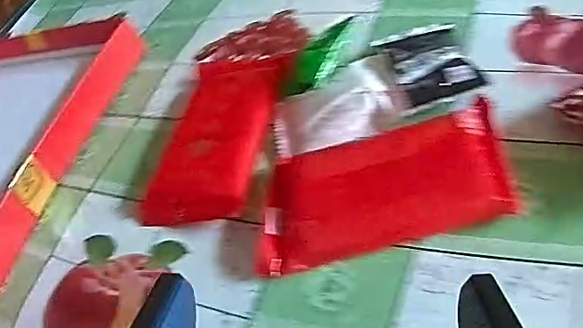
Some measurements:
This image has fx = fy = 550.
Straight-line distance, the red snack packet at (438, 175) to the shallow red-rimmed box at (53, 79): 32.1 centimetres.
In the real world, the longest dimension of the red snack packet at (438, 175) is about 10.4 centimetres.
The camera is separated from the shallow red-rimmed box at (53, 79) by 39.5 centimetres.
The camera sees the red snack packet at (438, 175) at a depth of 21.9 centimetres.
